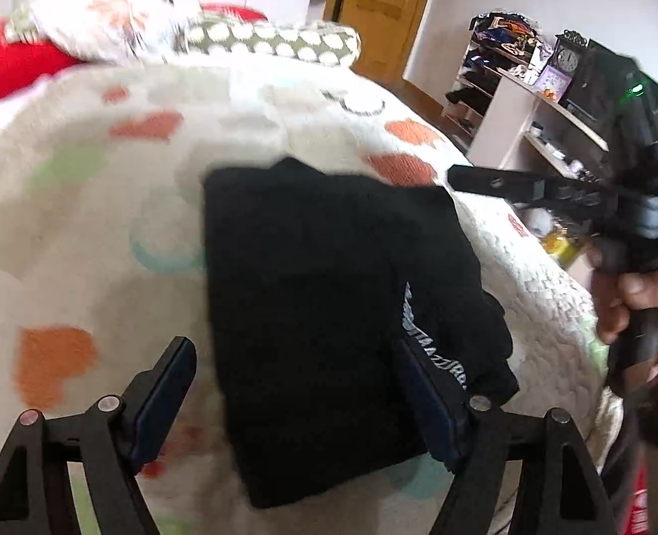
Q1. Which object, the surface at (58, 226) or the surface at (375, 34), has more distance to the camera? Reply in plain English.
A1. The surface at (375, 34), I'd say.

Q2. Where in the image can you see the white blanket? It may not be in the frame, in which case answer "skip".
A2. (59, 210)

